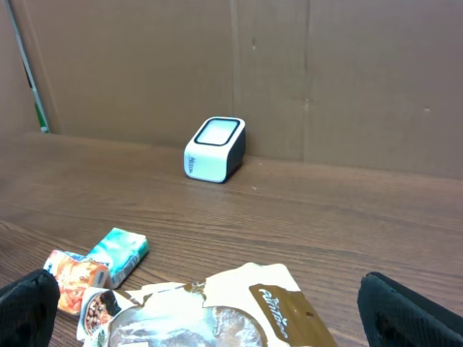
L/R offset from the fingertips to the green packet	Left 10.8 cm
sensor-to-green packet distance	37.7 cm
